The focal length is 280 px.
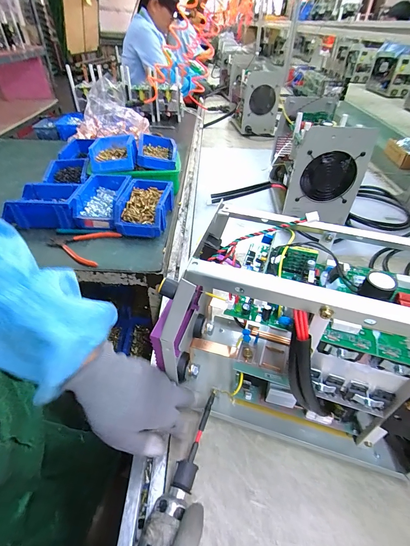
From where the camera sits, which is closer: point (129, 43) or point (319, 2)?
point (319, 2)

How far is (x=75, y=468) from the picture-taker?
48.2 cm

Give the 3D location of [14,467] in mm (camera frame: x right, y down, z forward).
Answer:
(-221, 225, 325)

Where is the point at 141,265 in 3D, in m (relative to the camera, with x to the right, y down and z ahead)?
(-0.127, -0.015, 0.560)

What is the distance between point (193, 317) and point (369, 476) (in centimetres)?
28.2

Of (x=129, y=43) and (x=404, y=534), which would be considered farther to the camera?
(x=129, y=43)

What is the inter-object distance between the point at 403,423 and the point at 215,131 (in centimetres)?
137.4

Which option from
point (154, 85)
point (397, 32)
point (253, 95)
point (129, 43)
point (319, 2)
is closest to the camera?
point (397, 32)

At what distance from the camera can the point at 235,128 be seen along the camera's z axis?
1.347 meters

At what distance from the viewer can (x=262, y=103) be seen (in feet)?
3.905

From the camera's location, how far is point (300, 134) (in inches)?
26.35

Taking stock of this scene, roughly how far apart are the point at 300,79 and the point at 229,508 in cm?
238.5

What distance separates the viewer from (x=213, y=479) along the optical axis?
0.320 metres

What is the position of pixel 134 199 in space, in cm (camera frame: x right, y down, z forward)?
(-16.3, -17.0, 65.1)

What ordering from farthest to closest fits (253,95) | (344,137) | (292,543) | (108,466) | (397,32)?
1. (253,95)
2. (397,32)
3. (108,466)
4. (344,137)
5. (292,543)

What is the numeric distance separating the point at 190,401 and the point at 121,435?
0.306ft

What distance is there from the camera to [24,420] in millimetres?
380

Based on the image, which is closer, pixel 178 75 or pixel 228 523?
pixel 228 523

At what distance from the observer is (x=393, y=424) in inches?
10.86

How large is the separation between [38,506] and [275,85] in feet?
4.640

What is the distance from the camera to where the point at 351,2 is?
1.354 metres

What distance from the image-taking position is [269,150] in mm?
1130

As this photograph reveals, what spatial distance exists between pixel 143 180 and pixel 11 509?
2.097 feet
